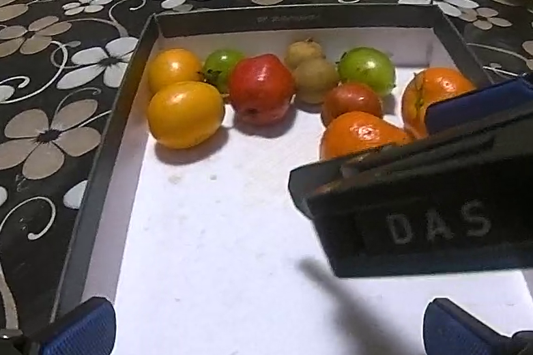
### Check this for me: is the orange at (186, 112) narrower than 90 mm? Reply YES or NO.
YES

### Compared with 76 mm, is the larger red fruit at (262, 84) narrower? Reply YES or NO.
YES

